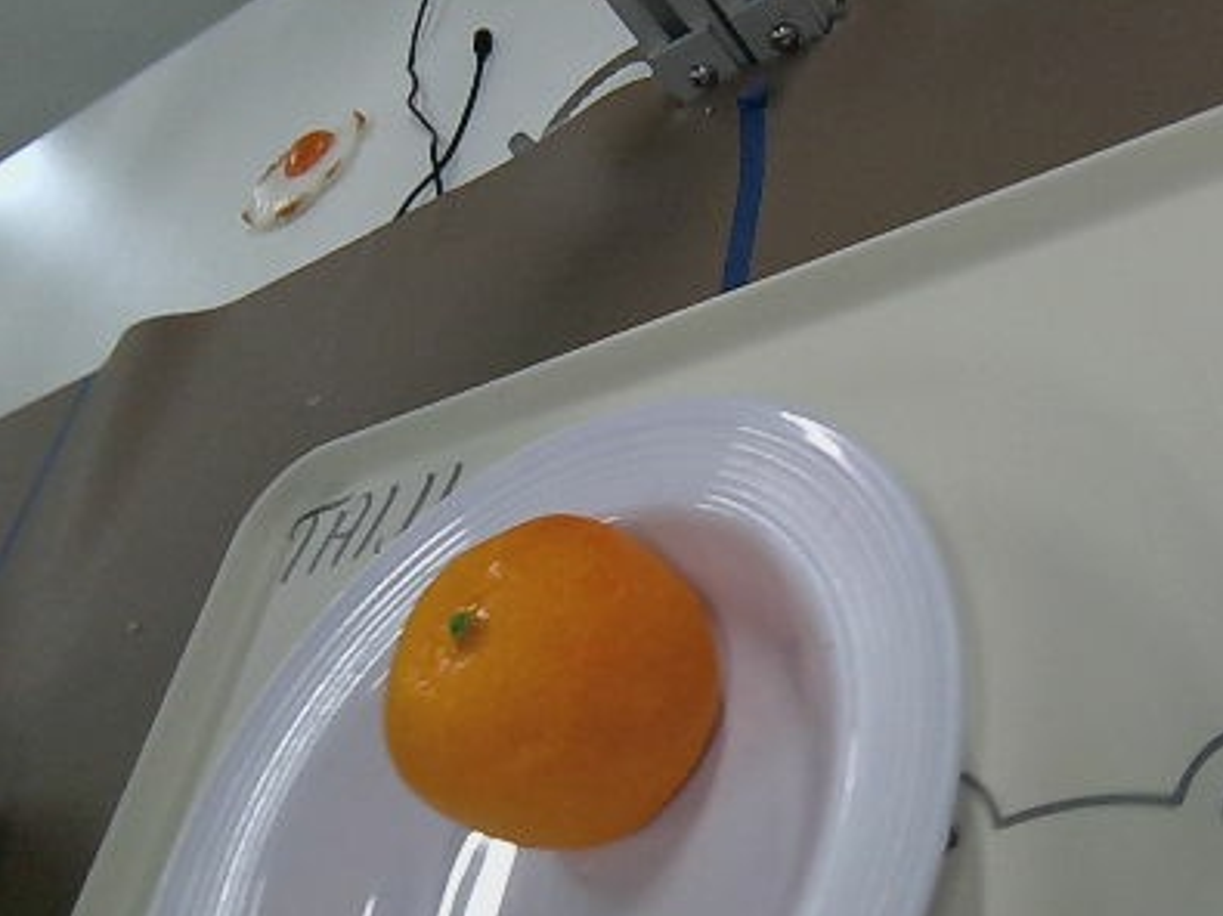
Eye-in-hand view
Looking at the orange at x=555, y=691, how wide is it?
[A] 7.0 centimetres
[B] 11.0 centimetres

A

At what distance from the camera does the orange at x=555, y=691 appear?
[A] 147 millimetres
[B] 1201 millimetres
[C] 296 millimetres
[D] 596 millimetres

C

